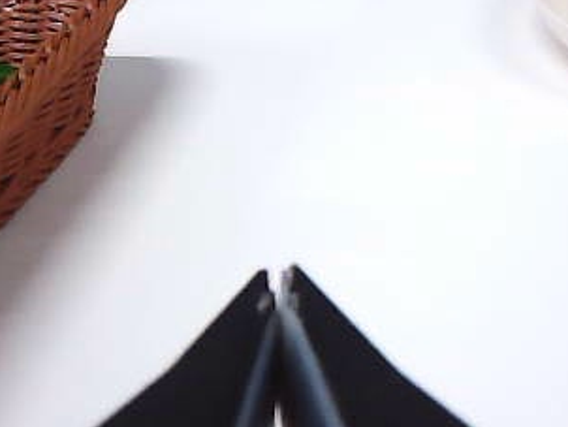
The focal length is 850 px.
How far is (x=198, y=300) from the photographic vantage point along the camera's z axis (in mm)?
294

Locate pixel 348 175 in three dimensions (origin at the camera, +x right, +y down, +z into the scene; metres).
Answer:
(0.026, -0.015, 0.342)

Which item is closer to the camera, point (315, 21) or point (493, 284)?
point (493, 284)

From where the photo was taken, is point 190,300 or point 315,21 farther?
point 315,21

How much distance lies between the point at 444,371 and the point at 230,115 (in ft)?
0.585

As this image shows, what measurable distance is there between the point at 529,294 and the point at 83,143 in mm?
210

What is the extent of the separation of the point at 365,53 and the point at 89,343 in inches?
8.50

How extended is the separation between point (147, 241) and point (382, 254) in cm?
8.9

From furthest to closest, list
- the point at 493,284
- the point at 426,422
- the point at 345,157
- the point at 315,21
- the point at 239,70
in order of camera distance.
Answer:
the point at 315,21
the point at 239,70
the point at 345,157
the point at 493,284
the point at 426,422

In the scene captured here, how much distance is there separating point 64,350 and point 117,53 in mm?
221

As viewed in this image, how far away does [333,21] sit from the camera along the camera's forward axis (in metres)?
0.462

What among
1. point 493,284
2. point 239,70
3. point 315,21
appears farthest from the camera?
point 315,21

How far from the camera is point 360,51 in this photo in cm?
42.9

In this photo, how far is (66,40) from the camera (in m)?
0.324

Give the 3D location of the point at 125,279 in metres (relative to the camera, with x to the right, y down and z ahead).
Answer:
(-0.057, 0.023, 0.307)

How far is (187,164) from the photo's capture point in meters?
0.362

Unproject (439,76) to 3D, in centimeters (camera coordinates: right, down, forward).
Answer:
(7.4, -6.5, 39.9)

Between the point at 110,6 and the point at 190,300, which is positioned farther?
the point at 110,6

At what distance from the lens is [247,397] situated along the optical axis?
0.092 metres

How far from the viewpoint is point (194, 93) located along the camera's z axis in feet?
1.356

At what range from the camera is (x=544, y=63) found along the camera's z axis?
39.6 cm

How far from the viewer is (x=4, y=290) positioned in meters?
0.309

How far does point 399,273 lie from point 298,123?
0.361 feet
